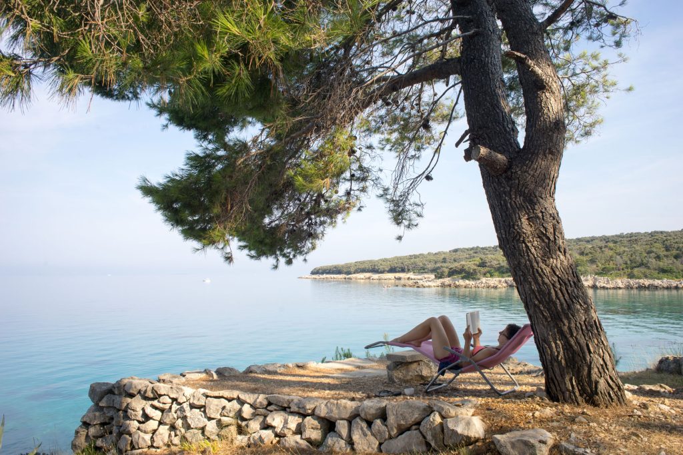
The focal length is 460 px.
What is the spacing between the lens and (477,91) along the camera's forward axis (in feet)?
13.2

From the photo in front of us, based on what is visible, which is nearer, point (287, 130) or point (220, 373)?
point (287, 130)

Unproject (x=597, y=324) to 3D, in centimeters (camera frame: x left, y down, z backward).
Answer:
(-191, 73, -343)

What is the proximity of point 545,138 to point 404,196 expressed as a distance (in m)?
2.44

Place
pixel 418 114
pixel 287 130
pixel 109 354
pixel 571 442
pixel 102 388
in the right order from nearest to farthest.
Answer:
pixel 571 442
pixel 287 130
pixel 102 388
pixel 418 114
pixel 109 354

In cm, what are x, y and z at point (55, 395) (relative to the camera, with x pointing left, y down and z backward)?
(541, 317, -864)

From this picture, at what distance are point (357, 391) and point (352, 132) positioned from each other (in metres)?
2.56

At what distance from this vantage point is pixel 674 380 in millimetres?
5086

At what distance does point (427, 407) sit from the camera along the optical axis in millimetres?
3541

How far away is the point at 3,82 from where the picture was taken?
7.84 feet

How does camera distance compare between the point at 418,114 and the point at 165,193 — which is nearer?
the point at 165,193

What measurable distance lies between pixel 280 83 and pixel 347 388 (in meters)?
3.06

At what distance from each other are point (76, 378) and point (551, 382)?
32.0 feet

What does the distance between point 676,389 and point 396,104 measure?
13.0ft

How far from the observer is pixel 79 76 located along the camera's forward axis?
95.3 inches

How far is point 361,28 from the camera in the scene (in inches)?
148

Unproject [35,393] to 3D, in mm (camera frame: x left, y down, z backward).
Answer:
(5865, 3185, -8781)

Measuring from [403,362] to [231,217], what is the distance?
237cm

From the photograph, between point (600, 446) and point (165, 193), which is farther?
point (165, 193)

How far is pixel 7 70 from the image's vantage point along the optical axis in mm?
2389

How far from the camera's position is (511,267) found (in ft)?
11.9

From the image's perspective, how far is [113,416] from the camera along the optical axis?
524 centimetres

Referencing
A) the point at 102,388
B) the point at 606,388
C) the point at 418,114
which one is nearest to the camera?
the point at 606,388
